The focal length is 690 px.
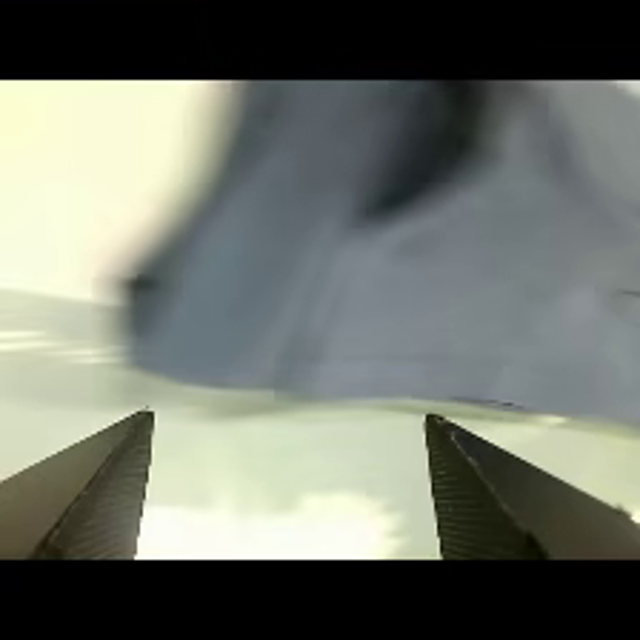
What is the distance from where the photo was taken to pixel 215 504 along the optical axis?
1.055 feet

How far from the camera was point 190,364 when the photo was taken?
0.287 metres

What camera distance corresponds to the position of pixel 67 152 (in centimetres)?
23.2

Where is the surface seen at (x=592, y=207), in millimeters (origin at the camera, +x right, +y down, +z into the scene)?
(160, -68, 373)

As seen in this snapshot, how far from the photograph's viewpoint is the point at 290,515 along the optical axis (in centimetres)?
34.8

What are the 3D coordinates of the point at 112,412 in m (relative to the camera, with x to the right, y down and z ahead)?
(-0.075, 0.033, 0.276)

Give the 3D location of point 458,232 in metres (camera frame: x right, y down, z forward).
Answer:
(0.078, -0.048, 0.333)

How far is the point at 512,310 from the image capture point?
375mm

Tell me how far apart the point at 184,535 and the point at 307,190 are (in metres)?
0.167

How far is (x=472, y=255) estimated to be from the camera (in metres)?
0.344

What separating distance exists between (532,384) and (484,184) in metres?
0.139

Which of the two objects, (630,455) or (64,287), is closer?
(64,287)

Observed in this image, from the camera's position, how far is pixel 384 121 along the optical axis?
288 mm

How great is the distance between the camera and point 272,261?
0.289m

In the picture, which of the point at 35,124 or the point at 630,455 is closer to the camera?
the point at 35,124

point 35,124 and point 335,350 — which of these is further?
point 335,350

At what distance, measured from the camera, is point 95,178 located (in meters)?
0.240

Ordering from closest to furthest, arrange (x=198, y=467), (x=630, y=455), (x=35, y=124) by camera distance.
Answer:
(x=35, y=124) < (x=198, y=467) < (x=630, y=455)

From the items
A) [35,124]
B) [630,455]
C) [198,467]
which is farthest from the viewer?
[630,455]

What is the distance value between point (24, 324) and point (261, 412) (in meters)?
0.115

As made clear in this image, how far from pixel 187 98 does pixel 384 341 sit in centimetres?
15.2

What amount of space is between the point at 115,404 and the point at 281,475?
0.098m

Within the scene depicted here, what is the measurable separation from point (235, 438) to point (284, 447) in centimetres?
2.8
